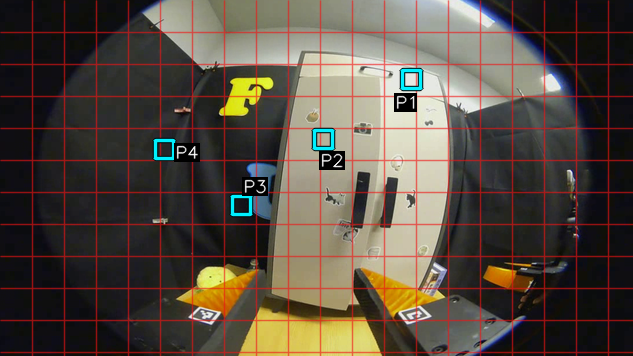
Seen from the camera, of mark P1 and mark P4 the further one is mark P4.
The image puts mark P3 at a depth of 87.8 cm.
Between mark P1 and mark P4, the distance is 118.4 cm.
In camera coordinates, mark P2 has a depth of 43.0 cm.
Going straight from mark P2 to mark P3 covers 65.7 cm.
